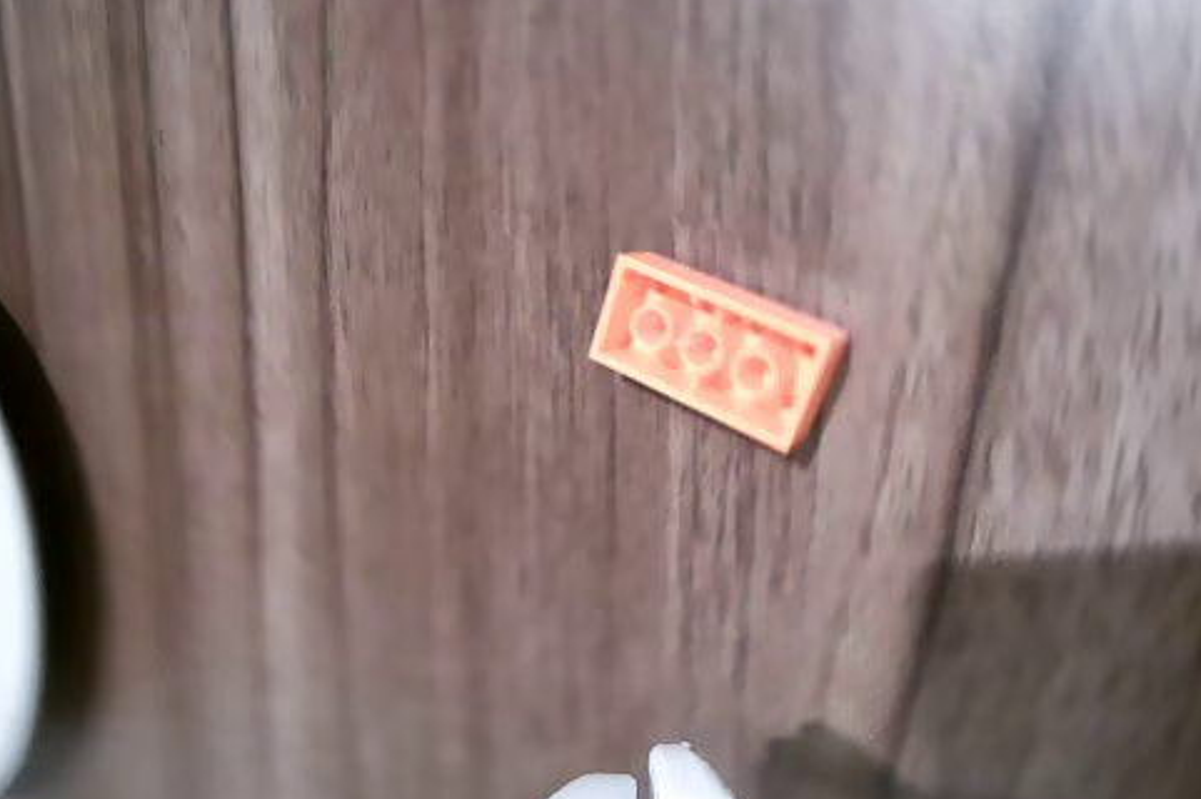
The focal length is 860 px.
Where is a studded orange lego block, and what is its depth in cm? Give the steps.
Pixel: (717, 350)
Opposite edges: (689, 408), (739, 288)
Size in pixels = √((739 − 689)² + (408 − 288)²) = 130 px
Real size ≈ 1.9 cm
Distance from the camera = focal length × real size / size in pixels = 860 × 1.9 / 130 = 12.6 cm
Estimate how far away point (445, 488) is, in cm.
18.1
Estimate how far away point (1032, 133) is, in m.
0.110
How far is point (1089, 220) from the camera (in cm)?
10.9
